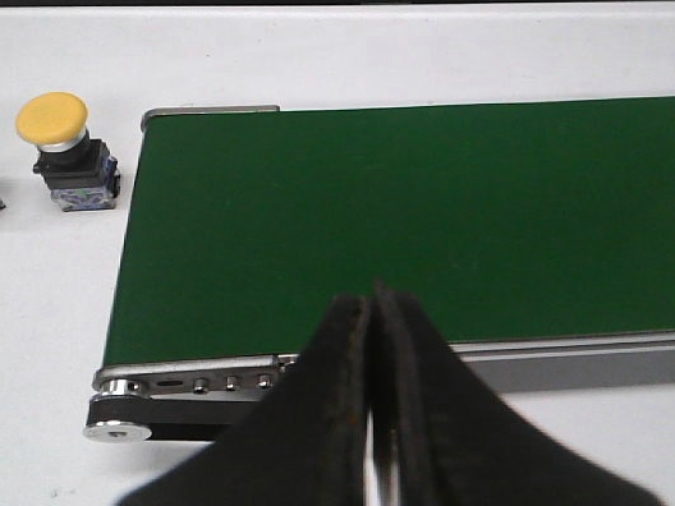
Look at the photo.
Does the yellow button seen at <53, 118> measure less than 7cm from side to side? yes
